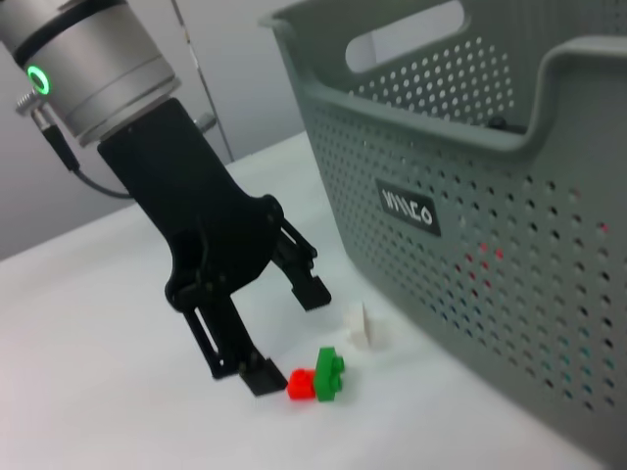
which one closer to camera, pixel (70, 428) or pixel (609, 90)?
pixel (609, 90)
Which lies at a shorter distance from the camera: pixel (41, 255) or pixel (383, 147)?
pixel (383, 147)
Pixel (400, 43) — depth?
792 millimetres
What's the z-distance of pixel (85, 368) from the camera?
444 millimetres
